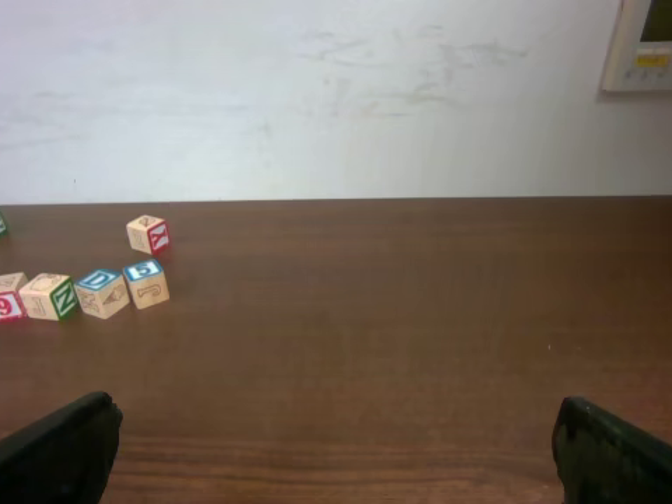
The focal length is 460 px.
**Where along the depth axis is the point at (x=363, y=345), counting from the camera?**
37.6 centimeters

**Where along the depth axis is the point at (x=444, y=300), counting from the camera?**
43.1 centimeters

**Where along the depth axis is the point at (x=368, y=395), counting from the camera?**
32.8 centimeters

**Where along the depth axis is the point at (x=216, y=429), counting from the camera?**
30.3 centimeters

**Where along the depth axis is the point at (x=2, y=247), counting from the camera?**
52.8 centimeters

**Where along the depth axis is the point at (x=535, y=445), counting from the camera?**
29.0 centimeters

